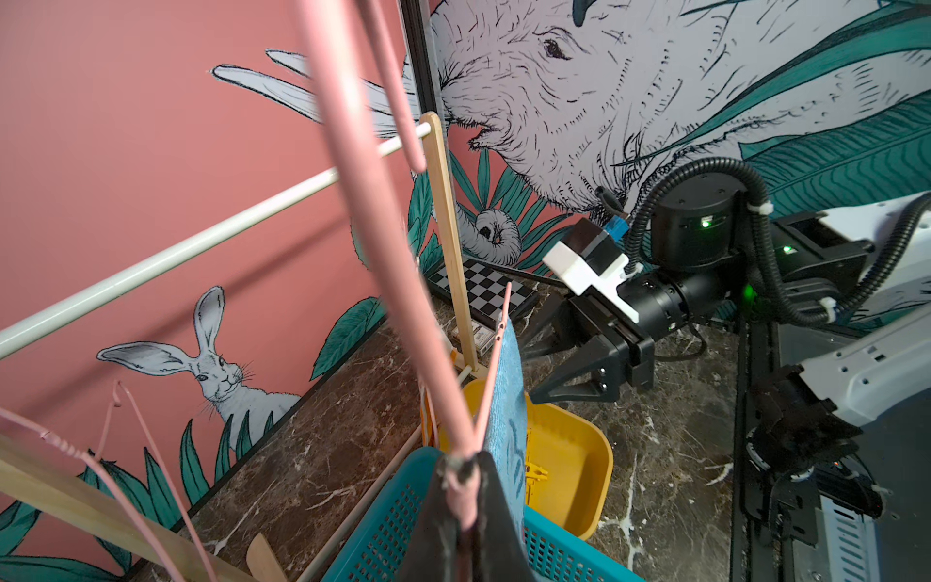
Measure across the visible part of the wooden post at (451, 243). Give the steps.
Actual span ≈ 44.0 cm
Edge pixels: (428, 112), (473, 369)
Apparent span = √((473 − 428)² + (369 − 112)²) = 261 px
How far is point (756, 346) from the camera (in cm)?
60.9
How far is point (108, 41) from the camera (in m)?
0.400
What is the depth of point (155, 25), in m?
0.431
